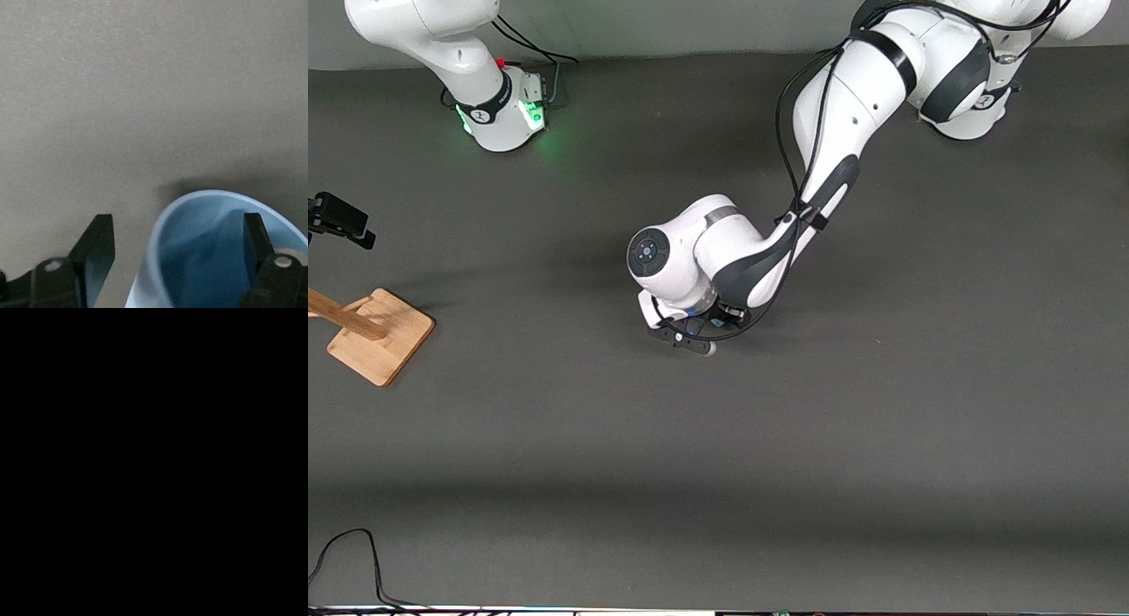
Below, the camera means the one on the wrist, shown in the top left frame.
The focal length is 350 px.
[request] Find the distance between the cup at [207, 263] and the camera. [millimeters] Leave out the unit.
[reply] 174
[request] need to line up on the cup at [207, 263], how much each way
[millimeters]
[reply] right by 14, down by 13
